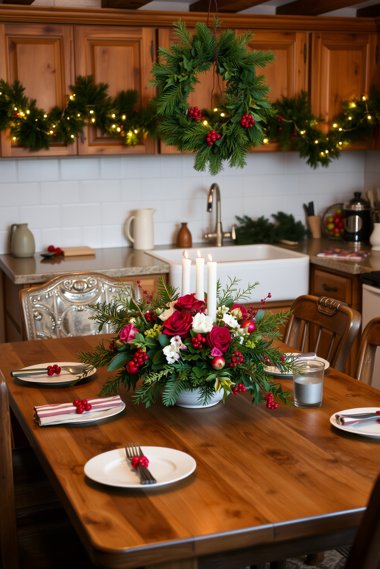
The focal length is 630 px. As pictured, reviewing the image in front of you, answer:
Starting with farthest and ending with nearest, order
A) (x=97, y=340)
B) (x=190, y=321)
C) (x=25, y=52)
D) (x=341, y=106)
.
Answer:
(x=341, y=106), (x=25, y=52), (x=97, y=340), (x=190, y=321)

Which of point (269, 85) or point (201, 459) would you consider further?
point (269, 85)

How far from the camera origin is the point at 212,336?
4.80 ft

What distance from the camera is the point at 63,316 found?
2.55 m

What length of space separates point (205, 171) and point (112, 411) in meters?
2.50

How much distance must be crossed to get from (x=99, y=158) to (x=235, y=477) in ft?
8.97

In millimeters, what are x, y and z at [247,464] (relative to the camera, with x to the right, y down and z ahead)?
(119, 372, 1295)

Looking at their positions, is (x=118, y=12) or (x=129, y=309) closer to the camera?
(x=129, y=309)

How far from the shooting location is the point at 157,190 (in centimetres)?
380

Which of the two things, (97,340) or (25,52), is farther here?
(25,52)

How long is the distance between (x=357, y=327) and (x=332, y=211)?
2.25 meters

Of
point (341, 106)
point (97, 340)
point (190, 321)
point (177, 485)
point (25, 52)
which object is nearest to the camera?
point (177, 485)

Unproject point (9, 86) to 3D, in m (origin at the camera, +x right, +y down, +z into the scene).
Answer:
(-0.89, -0.98, 3.08)

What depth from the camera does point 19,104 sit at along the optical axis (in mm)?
3068

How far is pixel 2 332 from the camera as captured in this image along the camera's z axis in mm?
3680

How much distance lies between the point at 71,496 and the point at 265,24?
3002 millimetres

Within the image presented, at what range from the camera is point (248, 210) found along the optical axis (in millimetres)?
4016

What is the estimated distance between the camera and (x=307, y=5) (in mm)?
3512

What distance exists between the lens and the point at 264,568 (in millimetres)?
2037

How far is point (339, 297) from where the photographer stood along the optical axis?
10.8 ft

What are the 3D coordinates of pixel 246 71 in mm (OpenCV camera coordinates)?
(187, -707, 2072)

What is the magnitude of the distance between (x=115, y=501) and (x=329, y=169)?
3396 millimetres

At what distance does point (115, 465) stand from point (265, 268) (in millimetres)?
2138
